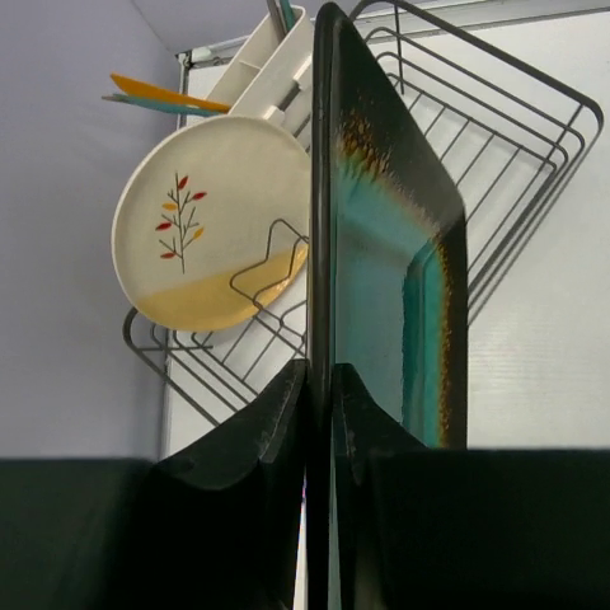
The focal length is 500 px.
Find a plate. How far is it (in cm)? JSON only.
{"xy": [211, 219], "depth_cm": 43.9}
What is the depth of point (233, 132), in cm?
40.7
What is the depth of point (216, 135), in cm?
39.9
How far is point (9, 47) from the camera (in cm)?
39.8
